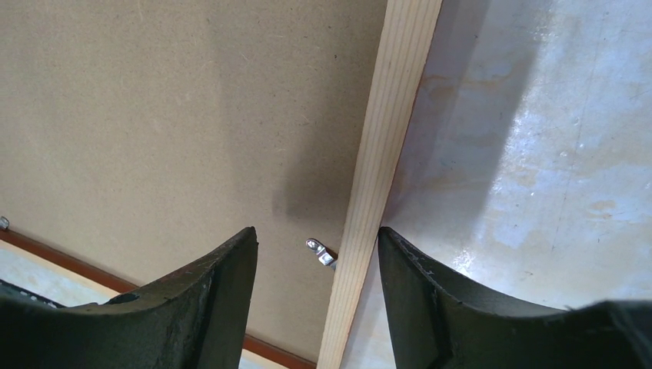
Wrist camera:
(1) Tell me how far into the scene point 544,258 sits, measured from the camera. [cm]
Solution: Looks like 13.6 centimeters.
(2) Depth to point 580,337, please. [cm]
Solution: 3.7 centimeters, roughly.
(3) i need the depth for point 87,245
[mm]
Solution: The depth is 256 millimeters.
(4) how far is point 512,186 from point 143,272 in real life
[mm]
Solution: Somewhere around 249 millimeters.
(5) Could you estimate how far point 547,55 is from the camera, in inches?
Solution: Somewhere near 3.9 inches.
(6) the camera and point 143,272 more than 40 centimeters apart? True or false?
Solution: False.
